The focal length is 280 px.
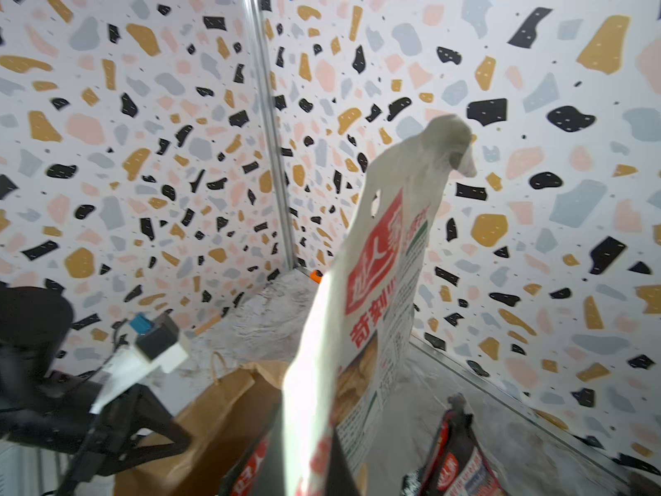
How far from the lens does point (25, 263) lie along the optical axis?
48.4cm

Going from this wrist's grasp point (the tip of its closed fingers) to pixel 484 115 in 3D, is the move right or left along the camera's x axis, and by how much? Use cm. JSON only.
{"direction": "right", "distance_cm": 24.4}

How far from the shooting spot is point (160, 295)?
701 millimetres

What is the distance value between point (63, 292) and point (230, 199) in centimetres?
42.4

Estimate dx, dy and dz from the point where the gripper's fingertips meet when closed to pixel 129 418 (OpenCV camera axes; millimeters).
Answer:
(-179, 97, 147)

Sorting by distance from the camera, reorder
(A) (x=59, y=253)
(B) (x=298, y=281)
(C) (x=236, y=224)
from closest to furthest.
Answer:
(A) (x=59, y=253) → (C) (x=236, y=224) → (B) (x=298, y=281)

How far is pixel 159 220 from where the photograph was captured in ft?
2.11

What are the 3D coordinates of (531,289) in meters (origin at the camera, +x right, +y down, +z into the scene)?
(0.347, 0.067, 0.519)

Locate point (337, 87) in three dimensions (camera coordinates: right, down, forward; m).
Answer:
(0.012, -0.320, 0.594)

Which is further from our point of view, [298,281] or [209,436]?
[298,281]

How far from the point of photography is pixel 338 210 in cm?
75.4

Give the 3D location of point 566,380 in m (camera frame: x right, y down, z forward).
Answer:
(0.425, 0.225, 0.548)

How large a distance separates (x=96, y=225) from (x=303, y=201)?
51.4 cm

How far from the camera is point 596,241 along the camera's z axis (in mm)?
432

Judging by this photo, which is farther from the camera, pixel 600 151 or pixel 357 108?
pixel 357 108

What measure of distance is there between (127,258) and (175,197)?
176 mm

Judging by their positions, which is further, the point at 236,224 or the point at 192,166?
the point at 236,224

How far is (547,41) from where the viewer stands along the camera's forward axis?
377 mm

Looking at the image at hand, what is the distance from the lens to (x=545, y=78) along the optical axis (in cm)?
39.2

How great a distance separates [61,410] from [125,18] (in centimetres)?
62.0

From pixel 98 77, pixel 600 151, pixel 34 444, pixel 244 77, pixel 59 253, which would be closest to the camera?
pixel 34 444

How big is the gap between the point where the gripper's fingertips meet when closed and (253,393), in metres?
0.30

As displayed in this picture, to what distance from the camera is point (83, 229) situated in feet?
1.76

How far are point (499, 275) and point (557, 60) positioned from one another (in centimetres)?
31.7

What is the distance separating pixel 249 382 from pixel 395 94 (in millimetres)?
512

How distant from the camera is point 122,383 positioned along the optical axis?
0.803 ft

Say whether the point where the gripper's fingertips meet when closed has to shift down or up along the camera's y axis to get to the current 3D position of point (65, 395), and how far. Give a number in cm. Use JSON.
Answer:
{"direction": "down", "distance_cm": 7.3}
